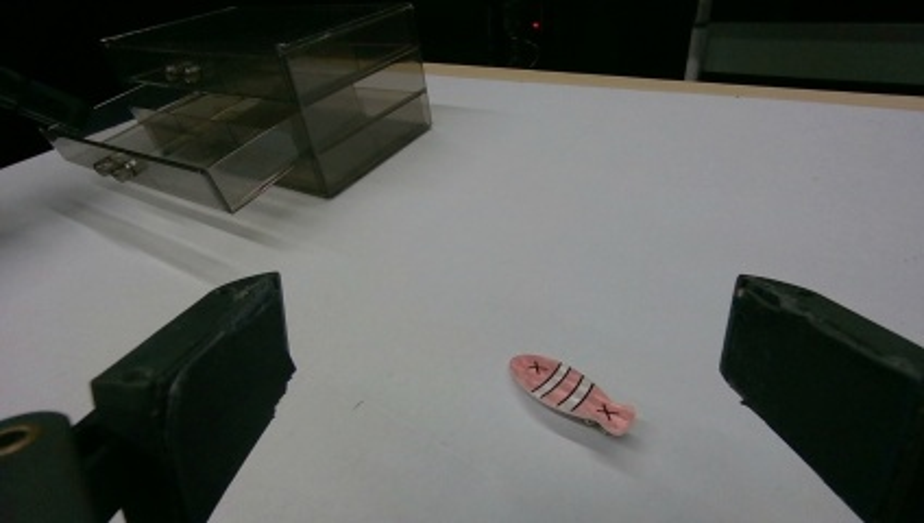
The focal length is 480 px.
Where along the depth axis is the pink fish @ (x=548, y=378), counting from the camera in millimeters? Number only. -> 190
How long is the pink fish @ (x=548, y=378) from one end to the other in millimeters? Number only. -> 54
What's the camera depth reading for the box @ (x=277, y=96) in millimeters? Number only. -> 302
